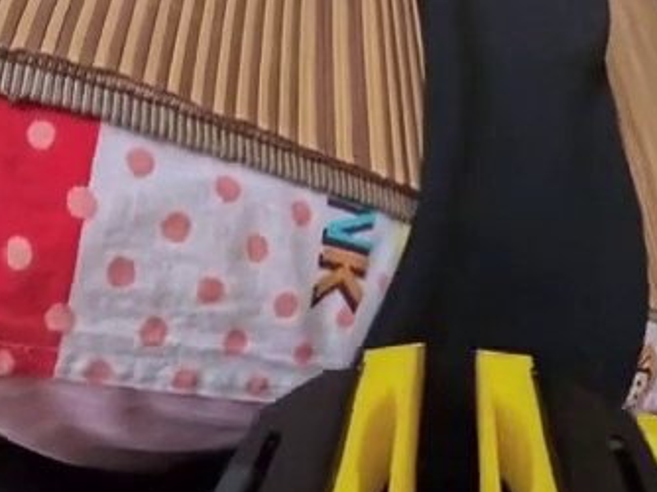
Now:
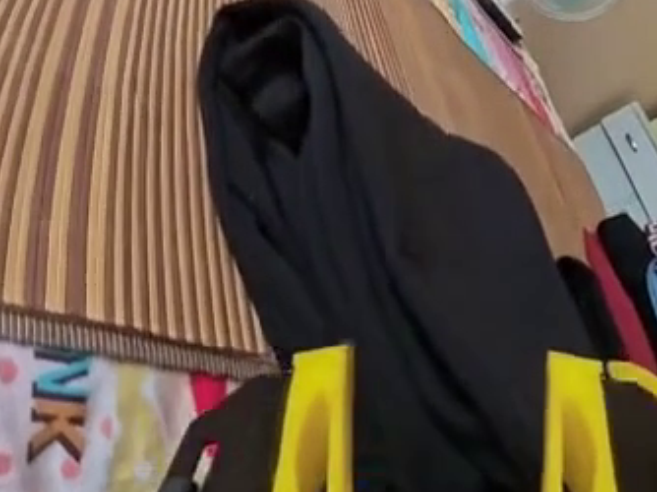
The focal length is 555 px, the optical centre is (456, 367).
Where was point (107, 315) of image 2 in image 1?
[390, 174]
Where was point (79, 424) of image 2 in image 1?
[360, 275]
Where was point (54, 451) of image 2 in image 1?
[333, 299]
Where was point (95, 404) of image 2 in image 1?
[375, 258]
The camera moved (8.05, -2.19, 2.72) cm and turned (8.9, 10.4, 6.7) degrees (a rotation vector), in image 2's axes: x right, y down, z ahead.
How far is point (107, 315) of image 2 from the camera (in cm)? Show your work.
Match in image 1: (390, 174)
Lens distortion: too large to triangulate
Depth by eye ≈ 24.1 cm
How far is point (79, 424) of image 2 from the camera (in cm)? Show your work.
Match in image 1: (360, 275)
Lens distortion: too large to triangulate
Depth by eye ≈ 22.4 cm
